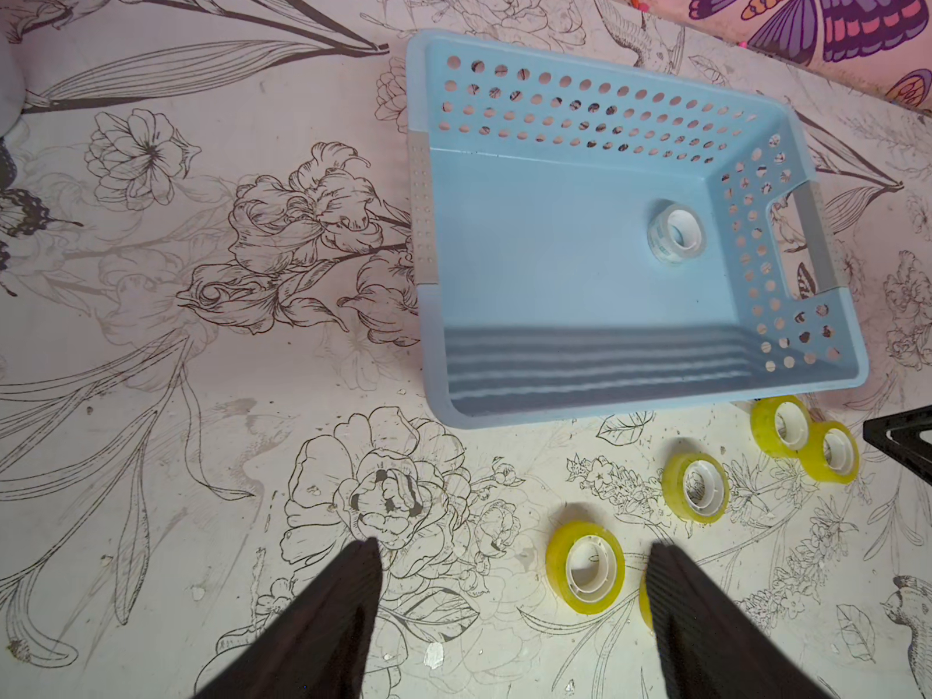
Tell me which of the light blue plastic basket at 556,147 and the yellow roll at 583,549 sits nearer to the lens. The yellow roll is in front.
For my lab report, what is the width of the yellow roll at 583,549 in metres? I'd estimate 0.051 meters.
